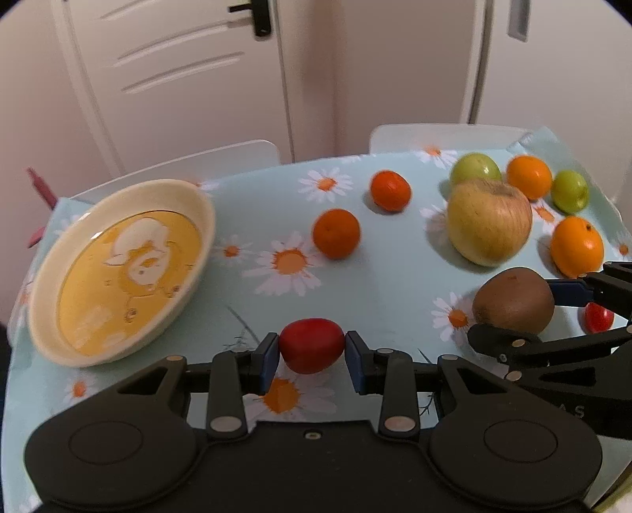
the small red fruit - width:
33 mm.
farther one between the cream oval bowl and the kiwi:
The cream oval bowl.
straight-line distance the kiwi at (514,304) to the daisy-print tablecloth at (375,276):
103 mm.
